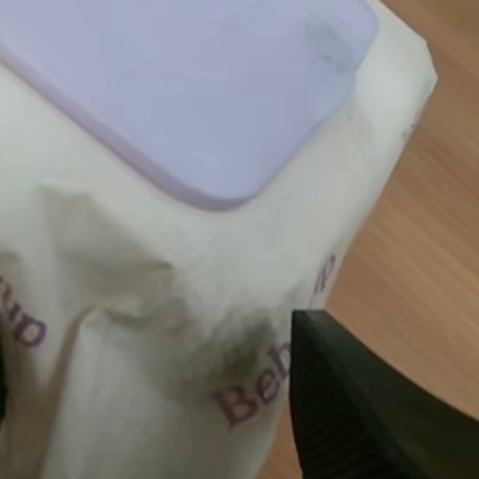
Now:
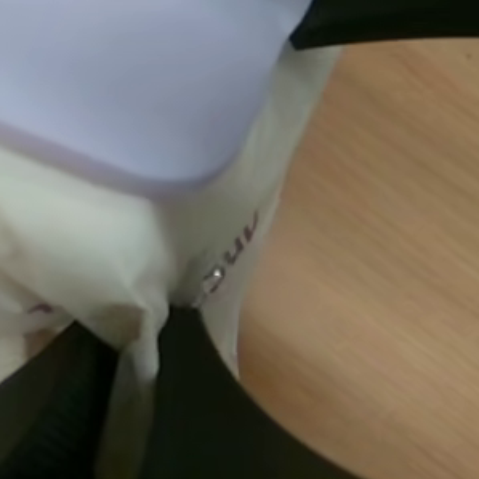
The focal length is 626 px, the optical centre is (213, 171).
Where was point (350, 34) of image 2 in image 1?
moved
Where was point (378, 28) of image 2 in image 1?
moved
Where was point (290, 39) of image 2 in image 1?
moved
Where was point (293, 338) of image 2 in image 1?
hidden
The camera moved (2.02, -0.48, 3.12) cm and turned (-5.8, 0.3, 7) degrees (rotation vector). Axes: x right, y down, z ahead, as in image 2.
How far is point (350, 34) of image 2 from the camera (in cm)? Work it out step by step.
Same point in image 1: it moved, so can't triangulate
Estimated depth: about 11.7 cm
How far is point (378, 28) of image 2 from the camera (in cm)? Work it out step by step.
Same point in image 1: it moved, so can't triangulate
Estimated depth: about 11.3 cm
